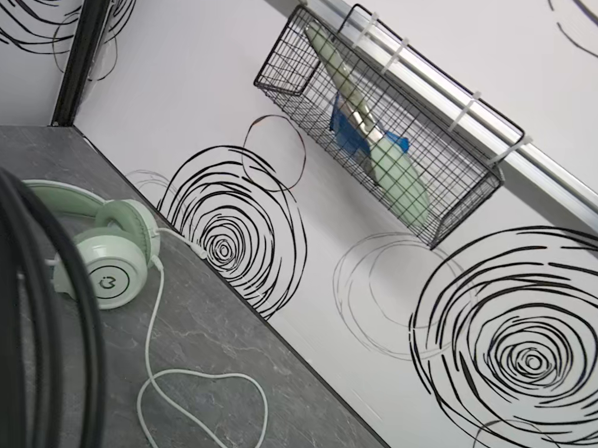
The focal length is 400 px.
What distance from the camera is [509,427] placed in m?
0.606

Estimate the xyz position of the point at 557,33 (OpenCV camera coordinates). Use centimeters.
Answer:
(28.6, -19.8, 52.6)

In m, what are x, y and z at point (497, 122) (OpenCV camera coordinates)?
(0.229, -0.108, 0.527)

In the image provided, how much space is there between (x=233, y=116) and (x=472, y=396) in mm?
568

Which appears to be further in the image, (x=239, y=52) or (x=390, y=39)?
(x=239, y=52)

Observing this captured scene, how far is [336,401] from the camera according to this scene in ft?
2.077

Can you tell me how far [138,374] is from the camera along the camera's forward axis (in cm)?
43.6

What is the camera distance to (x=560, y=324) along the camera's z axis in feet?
1.869

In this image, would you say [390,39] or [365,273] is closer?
[390,39]

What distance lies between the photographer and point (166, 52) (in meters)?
0.727

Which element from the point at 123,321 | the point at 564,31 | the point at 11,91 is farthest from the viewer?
the point at 11,91

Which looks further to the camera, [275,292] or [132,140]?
[132,140]

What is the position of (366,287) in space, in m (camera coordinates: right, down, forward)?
(0.104, 0.099, 0.656)

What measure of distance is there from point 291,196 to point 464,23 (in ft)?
1.026

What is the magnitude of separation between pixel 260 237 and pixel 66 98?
1.584ft

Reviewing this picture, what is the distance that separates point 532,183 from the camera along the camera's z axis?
0.555 m

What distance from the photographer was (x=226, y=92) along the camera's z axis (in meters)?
0.697

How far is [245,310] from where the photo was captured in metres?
0.663

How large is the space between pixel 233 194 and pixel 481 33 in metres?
0.413

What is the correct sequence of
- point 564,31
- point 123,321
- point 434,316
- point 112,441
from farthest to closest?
point 434,316, point 564,31, point 123,321, point 112,441

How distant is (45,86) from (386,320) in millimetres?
748

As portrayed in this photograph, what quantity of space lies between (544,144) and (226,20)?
1.606ft

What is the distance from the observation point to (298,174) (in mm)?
674
